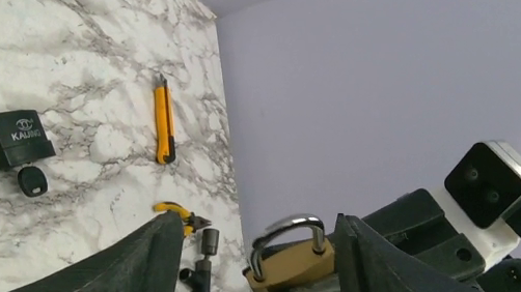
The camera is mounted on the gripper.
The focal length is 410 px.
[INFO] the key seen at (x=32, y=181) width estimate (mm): 23
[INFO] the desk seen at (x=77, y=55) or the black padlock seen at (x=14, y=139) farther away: desk
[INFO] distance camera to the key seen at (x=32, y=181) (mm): 369
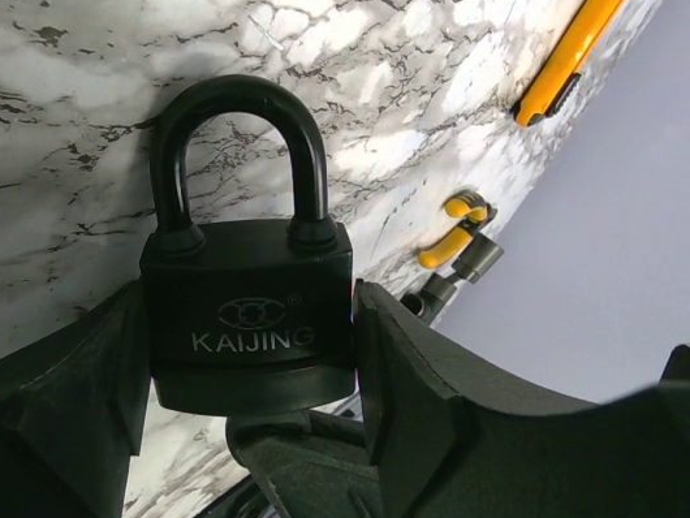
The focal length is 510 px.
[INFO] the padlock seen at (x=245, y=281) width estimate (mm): 51
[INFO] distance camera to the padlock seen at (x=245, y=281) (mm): 120
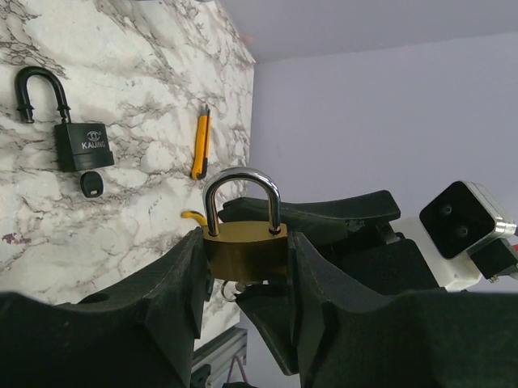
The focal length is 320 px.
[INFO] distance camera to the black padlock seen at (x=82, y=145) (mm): 318
